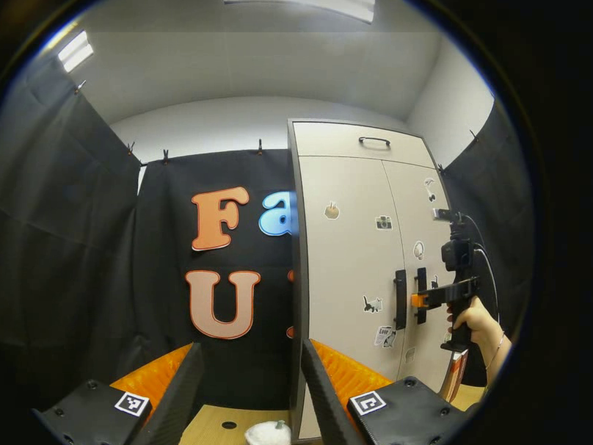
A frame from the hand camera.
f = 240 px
Question: Answer this for the image: the beige double-door shoe cabinet at pixel (346,266) closer to the camera than the top drawer handle at pixel (374,142)? Return a boolean.
Answer: True

Question: What's the depth of the spot at pixel (327,298) in this frame in centimeters?
Answer: 47.9cm

Question: Measure how far the top drawer handle at pixel (374,142) and the spot at pixel (335,329) are from each other. I need it in centimeters.
Answer: 59.1cm

Question: Is the spot at pixel (333,371) more than 5cm from where the picture was taken? Return a boolean.
Answer: True

Question: camera to the spot at pixel (273,162) distance pls
I need it in centimeters.
Answer: 118.5cm

Question: Is the spot at pixel (79,193) located more distant from the camera compared to the spot at pixel (335,329)? Return a boolean.
Answer: True

Question: What's the depth to the spot at pixel (403,150) in centimeters?
Answer: 65.6cm

